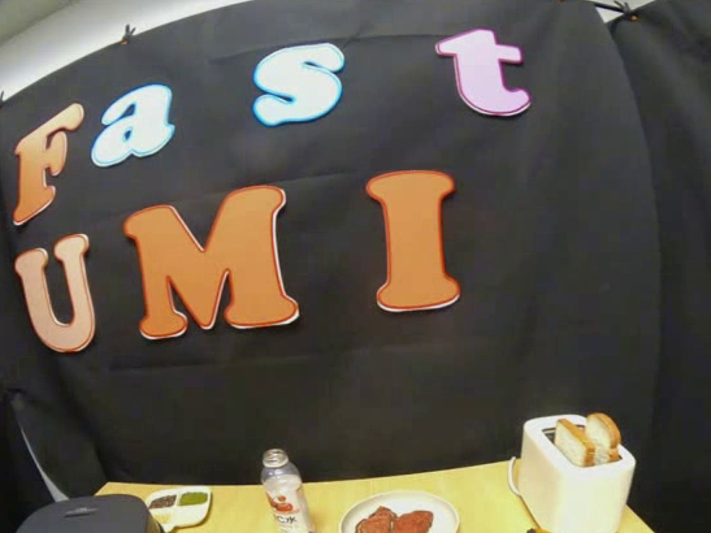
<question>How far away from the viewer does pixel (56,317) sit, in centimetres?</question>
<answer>About 83.4 cm.</answer>
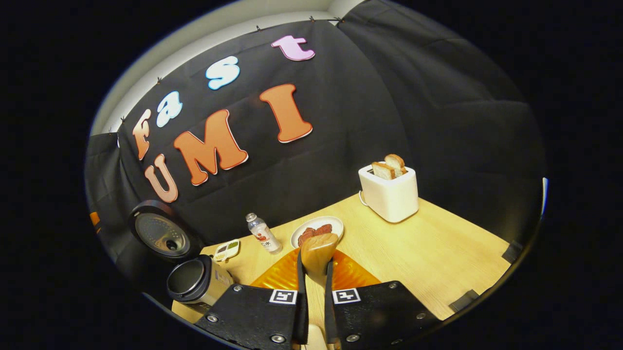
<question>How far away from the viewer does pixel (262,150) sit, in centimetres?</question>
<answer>About 65.1 cm.</answer>
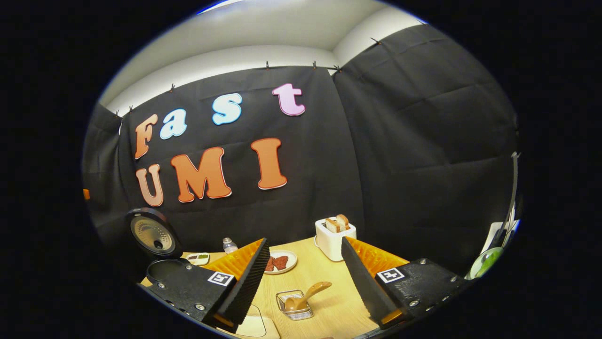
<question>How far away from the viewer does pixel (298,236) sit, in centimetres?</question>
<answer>About 83.1 cm.</answer>
